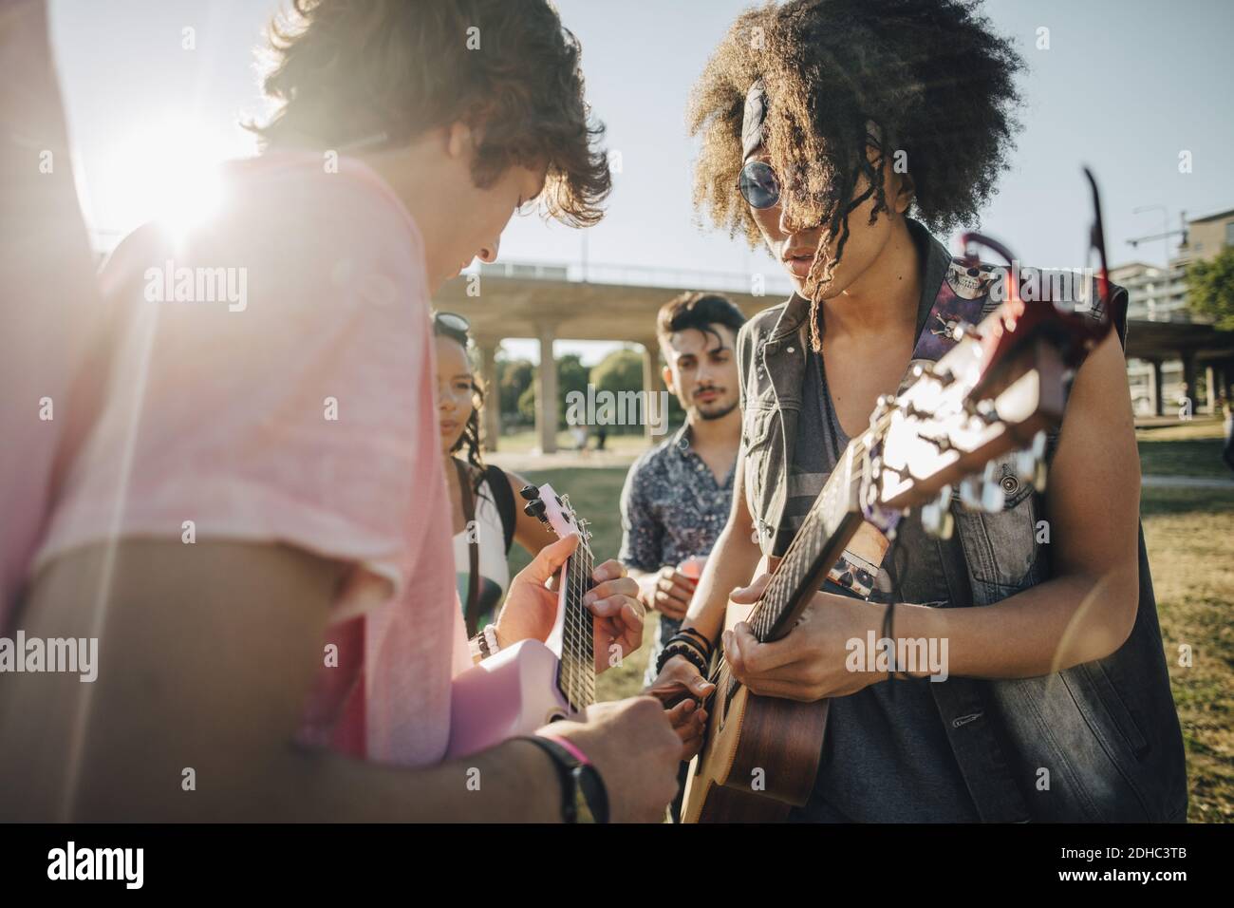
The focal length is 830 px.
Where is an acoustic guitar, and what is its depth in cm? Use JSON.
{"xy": [875, 497], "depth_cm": 69.5}
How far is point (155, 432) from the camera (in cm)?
42.6
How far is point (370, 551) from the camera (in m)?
0.45
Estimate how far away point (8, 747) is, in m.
0.43
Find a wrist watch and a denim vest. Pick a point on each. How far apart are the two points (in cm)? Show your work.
Wrist watch: pixel (575, 781), depth ~ 57.1 cm
Denim vest: pixel (1003, 558), depth ~ 85.9 cm
Offset in the image plane ~ 44.7 cm
Depth offset = 85.9 - 57.1 = 28.8 cm
Straight-line distance = sqrt(offset in the image plane**2 + depth offset**2) = sqrt(44.7**2 + 28.8**2) = 53.2 cm
